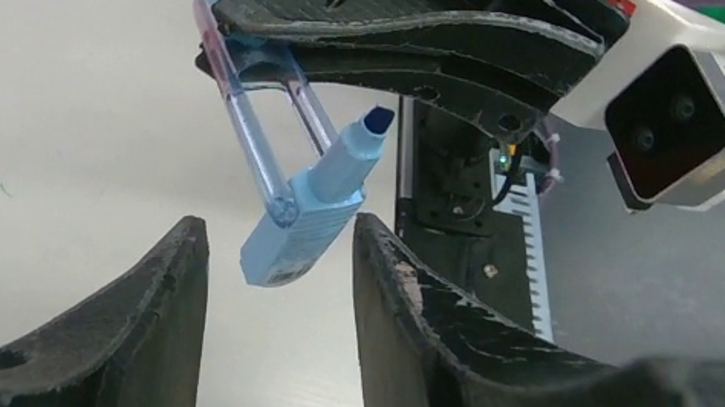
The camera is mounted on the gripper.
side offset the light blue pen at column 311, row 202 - right: 0.3 inches
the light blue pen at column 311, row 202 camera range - 6.4 inches
